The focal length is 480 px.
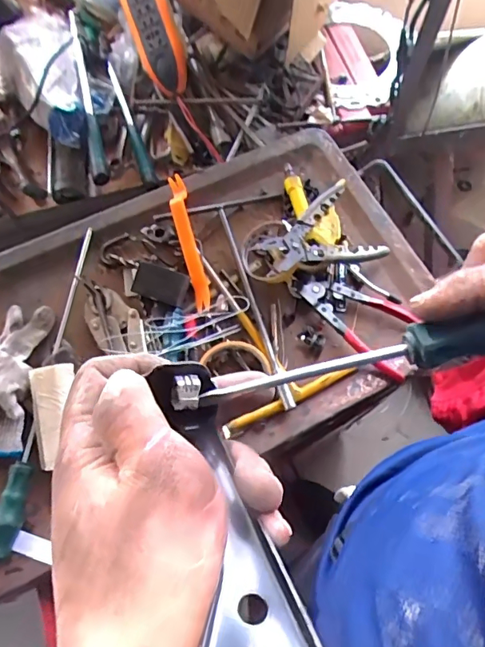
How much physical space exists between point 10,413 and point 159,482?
0.443 m

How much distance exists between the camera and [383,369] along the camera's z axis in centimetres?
57.4

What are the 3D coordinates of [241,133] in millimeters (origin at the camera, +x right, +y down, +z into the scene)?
(-1, -335, 842)

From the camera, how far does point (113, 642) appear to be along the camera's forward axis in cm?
14.4

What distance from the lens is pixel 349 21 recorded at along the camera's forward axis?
95.9 centimetres

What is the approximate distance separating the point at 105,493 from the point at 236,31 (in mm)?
853

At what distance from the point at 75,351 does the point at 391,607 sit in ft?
1.509

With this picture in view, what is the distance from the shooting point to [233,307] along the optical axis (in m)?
0.608

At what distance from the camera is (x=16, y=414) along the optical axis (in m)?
0.541

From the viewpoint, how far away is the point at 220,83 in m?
0.899

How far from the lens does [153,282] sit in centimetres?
59.0

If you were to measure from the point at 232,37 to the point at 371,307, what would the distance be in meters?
0.564

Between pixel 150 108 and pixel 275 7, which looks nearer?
pixel 275 7

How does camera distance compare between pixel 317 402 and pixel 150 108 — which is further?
pixel 150 108

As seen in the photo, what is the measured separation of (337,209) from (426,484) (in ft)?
1.453

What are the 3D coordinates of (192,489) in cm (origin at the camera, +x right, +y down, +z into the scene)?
(-1.7, 5.6, 16.3)

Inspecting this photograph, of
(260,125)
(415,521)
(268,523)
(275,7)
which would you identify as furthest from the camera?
(260,125)

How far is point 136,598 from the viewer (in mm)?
146

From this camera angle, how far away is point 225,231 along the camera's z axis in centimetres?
64.9

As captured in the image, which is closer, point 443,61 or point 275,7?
point 275,7

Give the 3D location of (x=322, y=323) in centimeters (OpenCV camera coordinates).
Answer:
(10.1, 0.0, 60.8)

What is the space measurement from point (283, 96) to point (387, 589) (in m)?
0.851

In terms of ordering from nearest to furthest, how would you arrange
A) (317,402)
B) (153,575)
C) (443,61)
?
(153,575), (317,402), (443,61)
